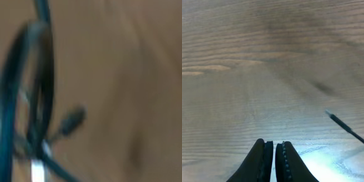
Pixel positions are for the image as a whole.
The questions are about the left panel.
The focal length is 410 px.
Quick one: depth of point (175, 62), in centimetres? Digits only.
44.5
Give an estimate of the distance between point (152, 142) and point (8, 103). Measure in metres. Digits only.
0.299
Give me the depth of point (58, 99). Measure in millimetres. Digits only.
415
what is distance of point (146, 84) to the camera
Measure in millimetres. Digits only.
428
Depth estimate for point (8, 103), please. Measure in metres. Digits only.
0.101
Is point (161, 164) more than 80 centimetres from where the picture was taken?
No.
